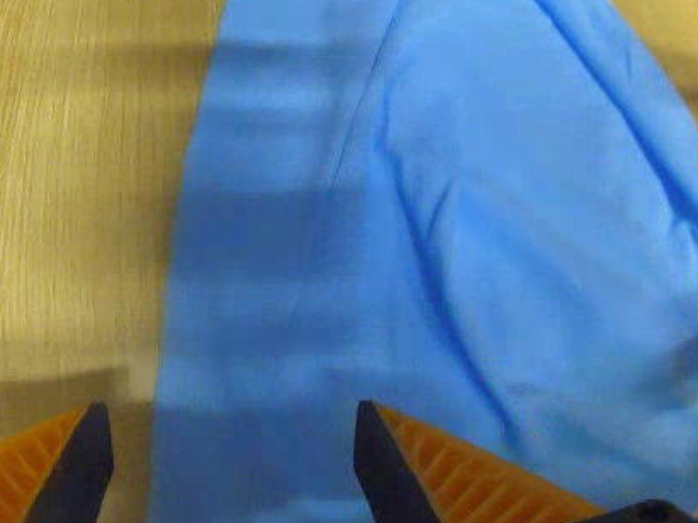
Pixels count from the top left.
sensor-to-spot at pixel (x=287, y=389) distance: 193 millimetres
sensor-to-shirt near (x=423, y=179) distance: 226 millimetres
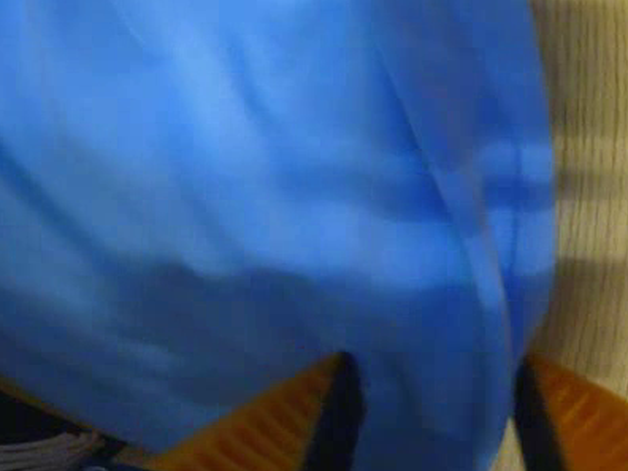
sensor-to-shirt near (x=200, y=91) distance: 140 millimetres
sensor-to-spot at pixel (x=187, y=181) distance: 146 millimetres
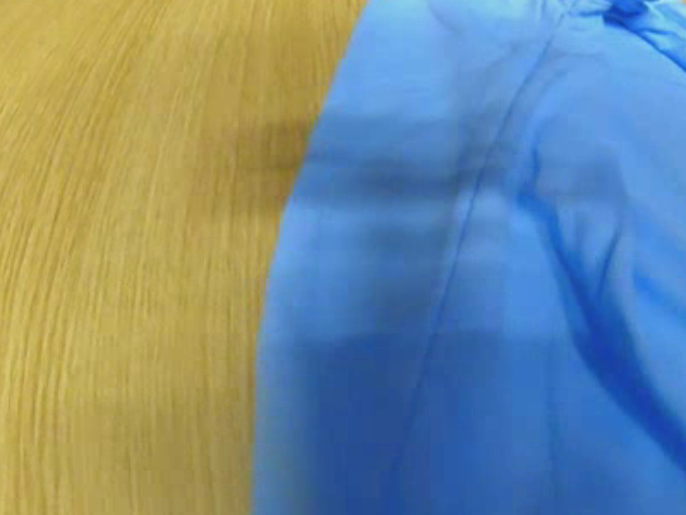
sensor-to-light blue shirt near (x=582, y=352) distance: 156 millimetres
sensor-to-spot at pixel (x=194, y=311) distance: 172 millimetres
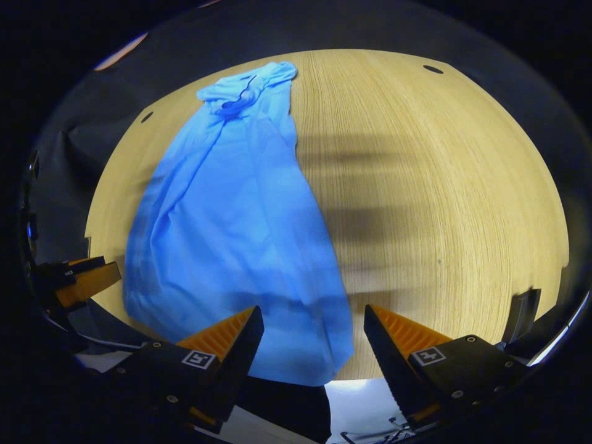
sensor-to-hem near (x=307, y=363) distance: 133 millimetres
sensor-to-spot at pixel (x=427, y=163) distance: 168 millimetres
